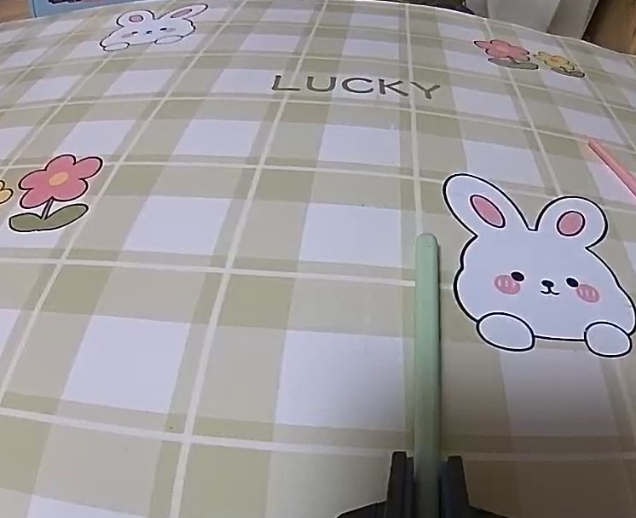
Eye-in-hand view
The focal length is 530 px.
Estimate depth: the spot at (524, 458). 12.7 centimeters.
What's the 3D distance the spot at (524, 458) to the spot at (137, 456)? 10.5 centimeters.
Estimate the distance between the camera and the spot at (452, 211). 20.2 centimeters.
How far is the spot at (452, 211) to the spot at (307, 63)? 15.2 centimeters.
Tell me which of the spot at (16, 141) and the spot at (137, 456) sits nearer to the lens. The spot at (137, 456).
Between the spot at (16, 141) and the spot at (257, 475), what's the distance? 22.4 centimeters.
If I'm looking through this camera, how far away is the spot at (228, 439)? 13.2 centimeters.
